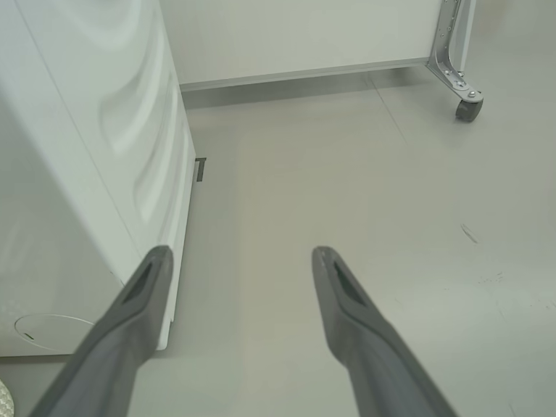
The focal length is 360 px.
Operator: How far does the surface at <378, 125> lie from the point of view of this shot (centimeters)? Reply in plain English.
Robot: The distance between the lens and the surface at <378, 125> is 89.0cm.
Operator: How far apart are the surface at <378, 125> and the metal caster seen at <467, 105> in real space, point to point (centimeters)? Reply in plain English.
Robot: The surface at <378, 125> and the metal caster seen at <467, 105> are 18.4cm apart.
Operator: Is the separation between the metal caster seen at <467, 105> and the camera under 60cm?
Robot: No.
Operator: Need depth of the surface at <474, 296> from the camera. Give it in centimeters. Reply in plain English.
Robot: The surface at <474, 296> appears at a camera distance of 52.5cm.
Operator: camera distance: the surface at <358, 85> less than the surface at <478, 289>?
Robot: No.
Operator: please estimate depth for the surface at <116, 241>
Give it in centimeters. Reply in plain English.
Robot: From the viewpoint of this photo, the surface at <116, 241> is 31.6cm away.
